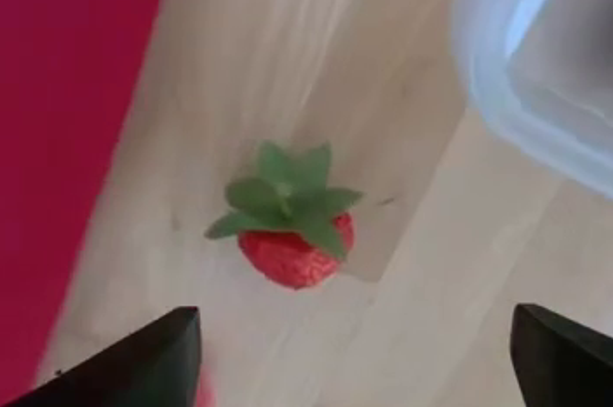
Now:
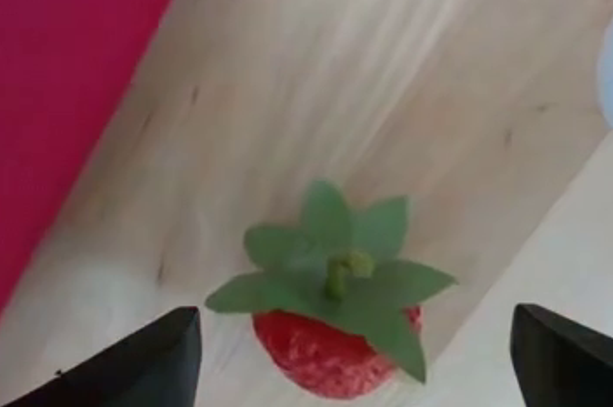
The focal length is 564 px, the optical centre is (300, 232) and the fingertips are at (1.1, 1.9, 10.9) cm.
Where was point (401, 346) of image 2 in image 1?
[330, 241]
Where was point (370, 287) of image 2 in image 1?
[308, 208]
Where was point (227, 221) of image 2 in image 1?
[212, 177]
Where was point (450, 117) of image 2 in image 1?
[358, 79]
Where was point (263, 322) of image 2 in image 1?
[244, 242]
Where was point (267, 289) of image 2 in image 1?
[243, 221]
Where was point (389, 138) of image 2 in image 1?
[317, 99]
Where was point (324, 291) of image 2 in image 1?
[280, 215]
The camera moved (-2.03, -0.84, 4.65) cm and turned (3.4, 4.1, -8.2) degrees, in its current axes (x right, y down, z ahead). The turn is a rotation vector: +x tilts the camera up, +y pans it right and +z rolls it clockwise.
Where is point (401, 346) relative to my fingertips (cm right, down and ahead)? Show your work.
Match in image 1: (330, 241)
Lens distortion: small
With the camera's turn undone = (330, 241) rotated by (-3.4, -4.1, 8.2) degrees = (286, 276)
Shift in x = 286 - 401 = -115 px
Pixels from centre = 286 - 300 = -14 px
Depth = (focal length * move right - pixels from centre * move ahead) / shift = (564 * (-2.03) - (-14) * 4.65) / (-115) = (-1144.92 - (-65.1)) / (-115) = -1079.82 / (-115) = 9.4 cm
Right of the camera = (x - centre x) * depth / focal length = (401 - 300) * 9.4 / 564 = 1.7 cm
Down from the camera = (y - centre y) * depth / focal length = (346 - 232) * 9.4 / 564 = 1.9 cm
Offset = (right, down, depth) - fingertips = (1.7, 1.9, 9.4) - (1.1, 1.9, 10.9) = (0.6, 0.0, -1.5) cm
Between the fingers? yes
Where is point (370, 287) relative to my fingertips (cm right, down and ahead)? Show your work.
Match in image 1: (308, 208)
Lens distortion: small
With the camera's turn undone = (308, 208) rotated by (-3.4, -4.1, 8.2) degrees = (269, 240)
Shift in x = 269 - 370 = -101 px
Pixels from centre = 269 - 300 = -31 px
Depth = (focal length * move right - pixels from centre * move ahead) / shift = (564 * (-2.03) - (-31) * 4.65) / (-101) = (-1144.92 - (-144.15)) / (-101) = -1000.77 / (-101) = 9.9 cm
Right of the camera = (x - centre x) * depth / focal length = (370 - 300) * 9.9 / 564 = 1.2 cm
Down from the camera = (y - centre y) * depth / focal length = (287 - 232) * 9.9 / 564 = 1.0 cm
Offset = (right, down, depth) - fingertips = (1.2, 1.0, 9.9) - (1.1, 1.9, 10.9) = (0.1, -0.9, -1.0) cm
Between the fingers? maybe
